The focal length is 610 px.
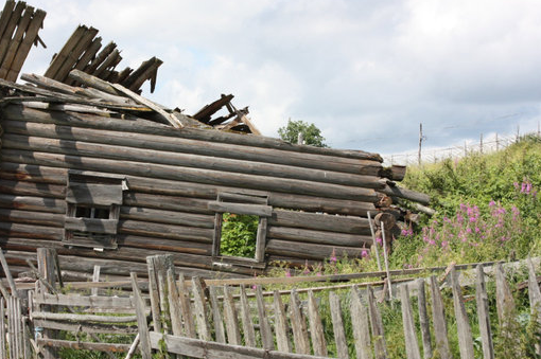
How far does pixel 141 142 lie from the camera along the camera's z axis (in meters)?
12.0

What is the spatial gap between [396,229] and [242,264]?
3395 millimetres

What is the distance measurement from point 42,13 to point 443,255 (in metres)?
8.83

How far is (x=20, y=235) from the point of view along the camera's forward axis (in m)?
11.7

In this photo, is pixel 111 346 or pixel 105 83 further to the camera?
pixel 105 83

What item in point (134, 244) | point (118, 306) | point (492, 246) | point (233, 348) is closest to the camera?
point (233, 348)

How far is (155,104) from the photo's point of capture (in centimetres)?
1256

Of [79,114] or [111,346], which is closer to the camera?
[111,346]

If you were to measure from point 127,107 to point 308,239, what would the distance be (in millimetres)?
4568

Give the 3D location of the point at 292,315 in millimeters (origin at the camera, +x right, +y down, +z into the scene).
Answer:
(155, 978, 4407)

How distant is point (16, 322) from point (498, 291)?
5990 millimetres

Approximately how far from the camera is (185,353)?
17.2 feet

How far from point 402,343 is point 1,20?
410 inches

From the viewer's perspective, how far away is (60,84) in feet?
40.0

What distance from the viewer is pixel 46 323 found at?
22.9ft

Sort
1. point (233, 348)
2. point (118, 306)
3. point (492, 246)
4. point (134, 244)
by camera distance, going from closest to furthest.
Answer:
point (233, 348)
point (118, 306)
point (492, 246)
point (134, 244)

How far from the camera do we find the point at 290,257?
40.9 feet

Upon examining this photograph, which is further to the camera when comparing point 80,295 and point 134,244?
point 134,244

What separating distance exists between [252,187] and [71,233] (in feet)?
12.2

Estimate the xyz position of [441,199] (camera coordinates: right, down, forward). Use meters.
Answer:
(4.01, 0.47, 14.40)

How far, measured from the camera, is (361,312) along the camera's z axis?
13.4ft

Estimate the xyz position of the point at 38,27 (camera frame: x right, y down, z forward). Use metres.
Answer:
(-4.69, -3.09, 12.01)

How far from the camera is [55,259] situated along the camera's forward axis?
300 inches
